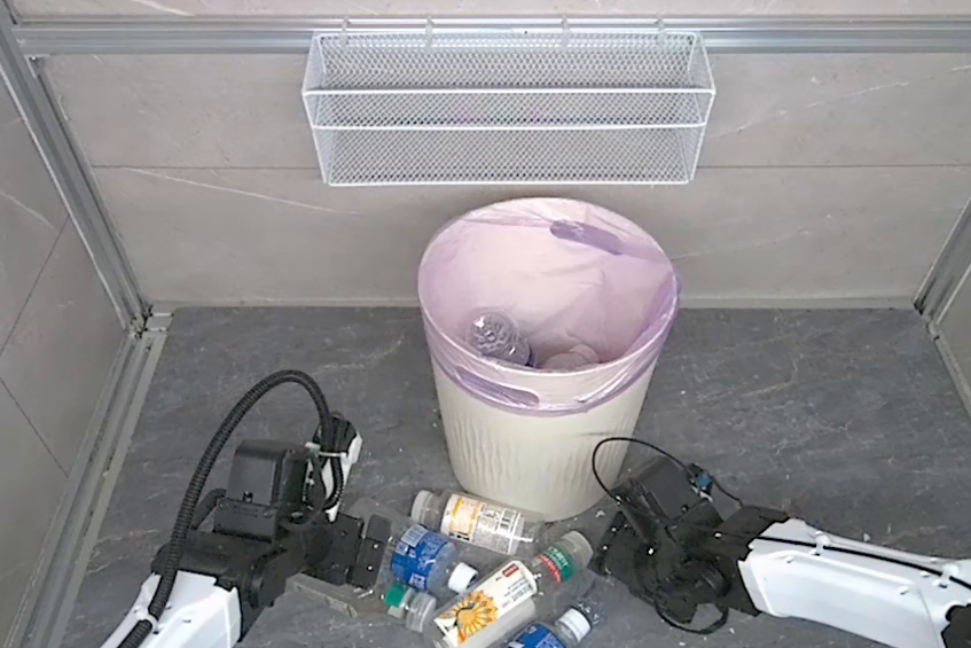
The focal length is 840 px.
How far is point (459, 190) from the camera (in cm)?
110.4
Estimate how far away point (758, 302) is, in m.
1.253
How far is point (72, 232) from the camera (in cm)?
110.6
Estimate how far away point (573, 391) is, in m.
0.788
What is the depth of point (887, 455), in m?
1.070
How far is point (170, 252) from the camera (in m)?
1.187
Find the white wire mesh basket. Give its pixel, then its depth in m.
(589, 118), 0.898 m
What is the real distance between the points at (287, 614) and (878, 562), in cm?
63.2
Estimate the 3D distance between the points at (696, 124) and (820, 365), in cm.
43.9
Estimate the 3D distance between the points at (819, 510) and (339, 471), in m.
0.605
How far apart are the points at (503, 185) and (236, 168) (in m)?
0.349
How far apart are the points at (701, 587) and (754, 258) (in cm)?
64.9
